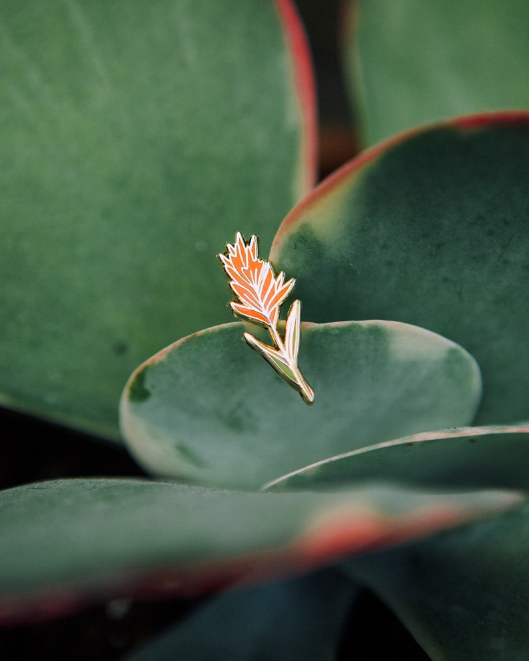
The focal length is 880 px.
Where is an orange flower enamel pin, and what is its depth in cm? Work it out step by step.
Pixel: (265, 309)
Edges: (237, 233), (308, 403)
Apparent size = √((308 − 237)² + (403 − 233)²) = 184 px
Physical size ≈ 3.2 cm
Distance from the camera = focal length × physical size ÷ apparent size = 880 × 3.2 ÷ 184 = 15.3 cm
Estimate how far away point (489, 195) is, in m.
0.150
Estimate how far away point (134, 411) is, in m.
0.156
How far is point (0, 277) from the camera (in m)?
0.180
